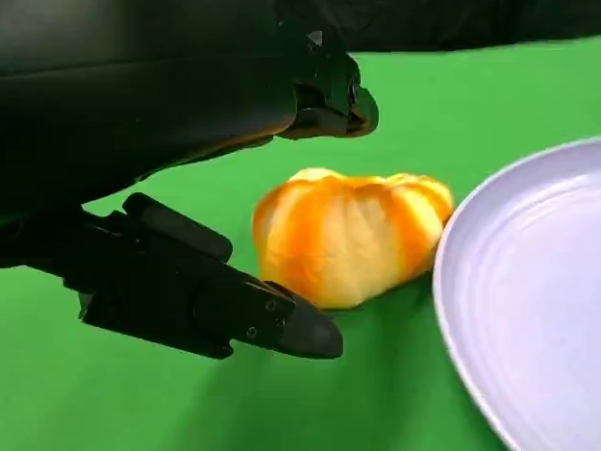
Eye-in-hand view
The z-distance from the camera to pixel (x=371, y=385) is 15.2cm.
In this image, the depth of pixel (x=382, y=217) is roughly 16.7cm.
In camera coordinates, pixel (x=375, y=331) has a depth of 17.0cm.
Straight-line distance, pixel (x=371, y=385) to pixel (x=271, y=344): 6.7cm.
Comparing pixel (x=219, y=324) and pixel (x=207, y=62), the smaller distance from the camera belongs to pixel (x=207, y=62).
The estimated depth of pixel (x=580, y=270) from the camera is 16.3cm.
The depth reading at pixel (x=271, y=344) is 10.6cm.
